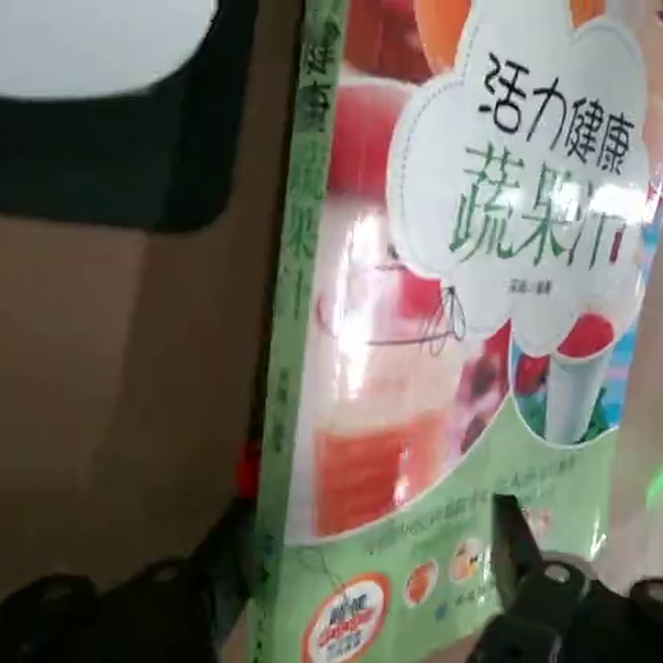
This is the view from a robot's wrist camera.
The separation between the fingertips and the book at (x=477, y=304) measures 7 cm.
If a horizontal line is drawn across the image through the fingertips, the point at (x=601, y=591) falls below it.
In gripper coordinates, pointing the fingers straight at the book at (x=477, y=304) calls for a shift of 3 cm to the right and 6 cm up.
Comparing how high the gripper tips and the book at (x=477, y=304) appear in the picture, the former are lower.
